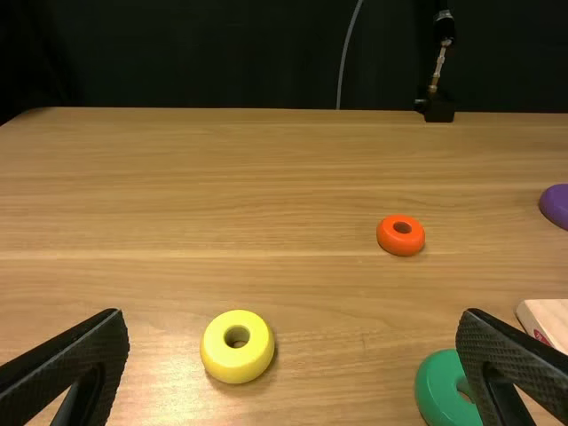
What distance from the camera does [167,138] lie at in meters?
0.497

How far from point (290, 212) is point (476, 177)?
24.5 centimetres

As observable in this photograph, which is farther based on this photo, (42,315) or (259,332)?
(42,315)

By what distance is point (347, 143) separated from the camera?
496 millimetres

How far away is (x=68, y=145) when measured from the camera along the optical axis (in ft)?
1.557

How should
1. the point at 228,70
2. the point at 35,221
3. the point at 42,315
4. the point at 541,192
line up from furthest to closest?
the point at 228,70 → the point at 541,192 → the point at 35,221 → the point at 42,315

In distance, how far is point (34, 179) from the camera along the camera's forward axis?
40.4 centimetres

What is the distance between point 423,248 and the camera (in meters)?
0.328

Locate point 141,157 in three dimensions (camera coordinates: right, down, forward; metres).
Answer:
(-0.190, -0.070, 0.452)

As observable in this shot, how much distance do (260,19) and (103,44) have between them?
284mm

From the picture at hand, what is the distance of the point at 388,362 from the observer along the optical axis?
0.235m

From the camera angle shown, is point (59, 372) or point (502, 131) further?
point (502, 131)

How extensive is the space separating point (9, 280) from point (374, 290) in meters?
0.303

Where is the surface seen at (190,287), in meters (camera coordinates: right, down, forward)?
(-0.079, 0.063, 0.283)

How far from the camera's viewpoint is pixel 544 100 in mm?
687

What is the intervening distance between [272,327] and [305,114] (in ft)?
1.337

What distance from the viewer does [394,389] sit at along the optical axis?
0.726 ft

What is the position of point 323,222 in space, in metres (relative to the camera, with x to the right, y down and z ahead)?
(0.037, 0.011, 0.355)

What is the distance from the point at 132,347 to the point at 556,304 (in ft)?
1.005

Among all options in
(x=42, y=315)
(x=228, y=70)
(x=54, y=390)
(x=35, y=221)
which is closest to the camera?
(x=54, y=390)

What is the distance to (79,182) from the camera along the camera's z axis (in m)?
0.403

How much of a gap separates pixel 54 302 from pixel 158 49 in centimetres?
50.5

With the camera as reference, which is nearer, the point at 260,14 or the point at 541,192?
the point at 541,192
